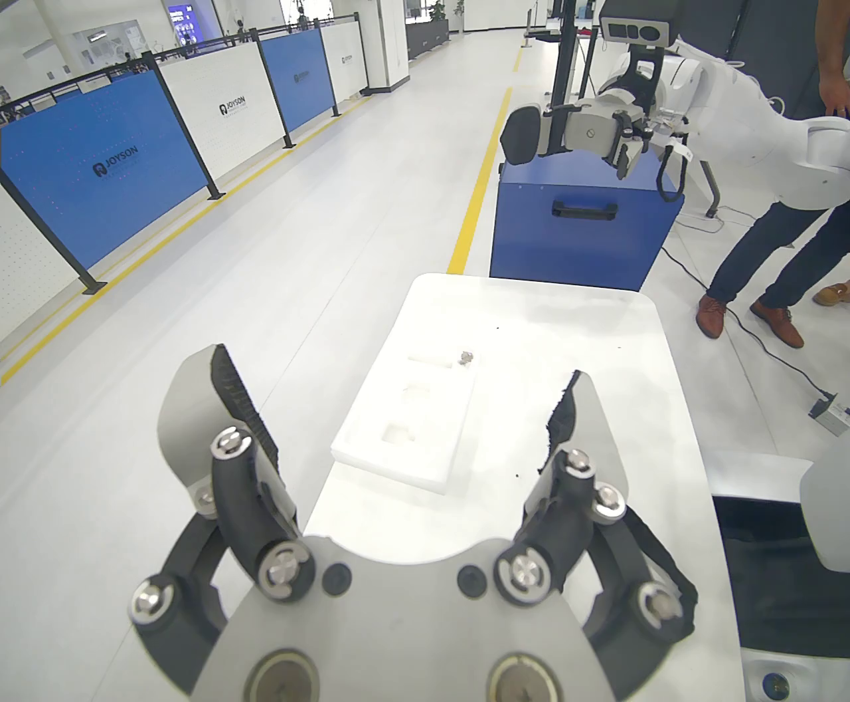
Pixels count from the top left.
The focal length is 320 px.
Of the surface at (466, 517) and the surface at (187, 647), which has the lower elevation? surface at (466, 517)
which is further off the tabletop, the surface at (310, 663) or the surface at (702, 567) surface at (310, 663)
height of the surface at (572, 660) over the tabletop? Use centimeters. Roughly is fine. 45
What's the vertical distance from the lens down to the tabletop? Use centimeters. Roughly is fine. 52
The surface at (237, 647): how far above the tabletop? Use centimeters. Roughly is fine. 46
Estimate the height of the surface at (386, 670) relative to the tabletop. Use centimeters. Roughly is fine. 45
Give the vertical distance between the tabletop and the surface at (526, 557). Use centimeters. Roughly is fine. 45
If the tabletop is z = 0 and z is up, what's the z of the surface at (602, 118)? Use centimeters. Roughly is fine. 44
